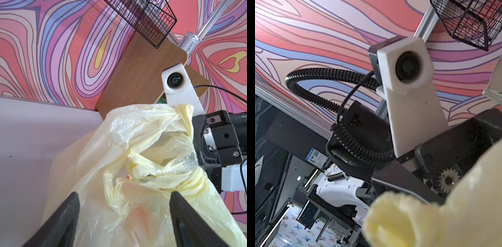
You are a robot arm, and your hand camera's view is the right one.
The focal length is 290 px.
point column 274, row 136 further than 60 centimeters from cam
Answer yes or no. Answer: Yes.
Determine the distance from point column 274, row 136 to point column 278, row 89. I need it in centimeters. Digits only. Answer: 19.5
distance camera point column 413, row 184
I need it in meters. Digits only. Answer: 0.171
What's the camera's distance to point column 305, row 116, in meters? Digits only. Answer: 0.887
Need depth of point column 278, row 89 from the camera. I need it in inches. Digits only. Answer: 35.3
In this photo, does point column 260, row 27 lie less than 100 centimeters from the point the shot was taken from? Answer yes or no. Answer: Yes.
